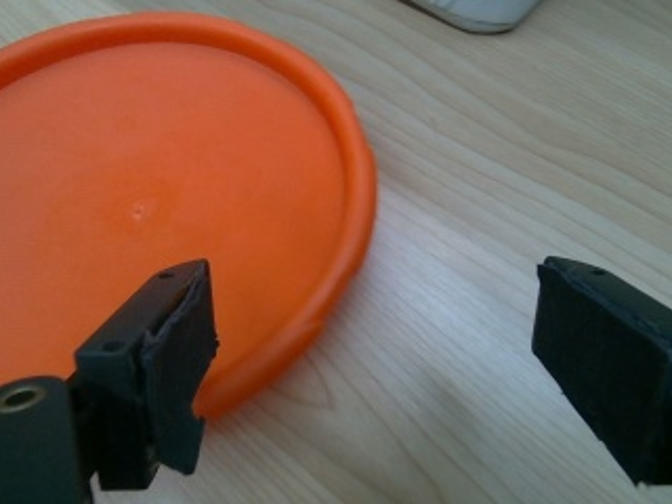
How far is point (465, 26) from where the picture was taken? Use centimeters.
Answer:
Approximately 19.2 centimeters.
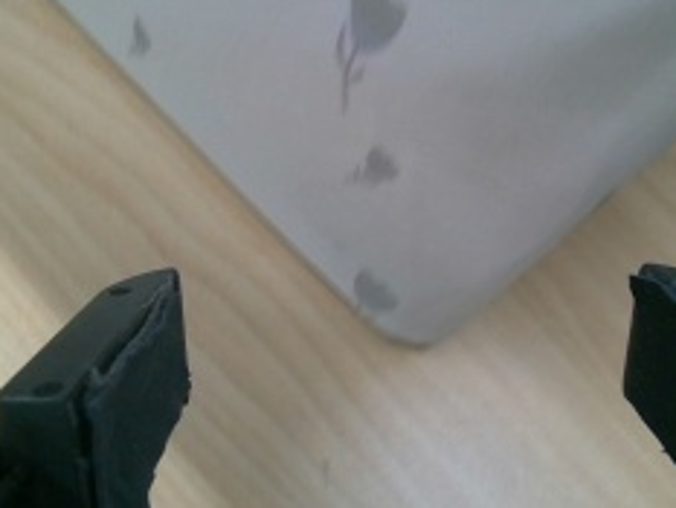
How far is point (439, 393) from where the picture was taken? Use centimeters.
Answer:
Approximately 24.0 centimeters.
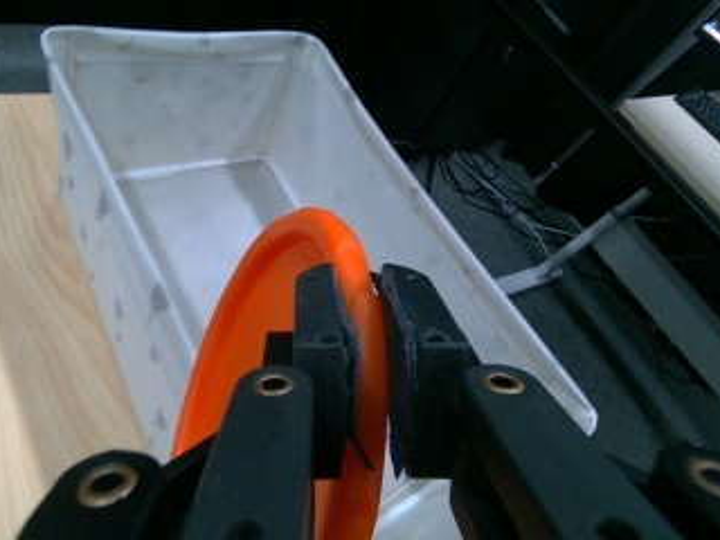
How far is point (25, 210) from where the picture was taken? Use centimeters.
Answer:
Approximately 47.8 centimeters.
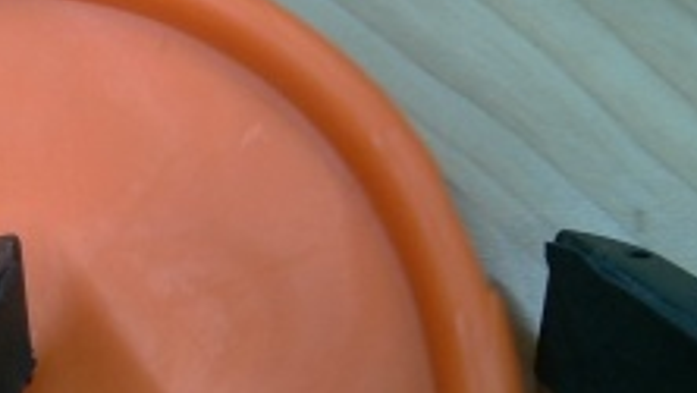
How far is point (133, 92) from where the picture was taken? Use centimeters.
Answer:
Approximately 11.1 centimeters.
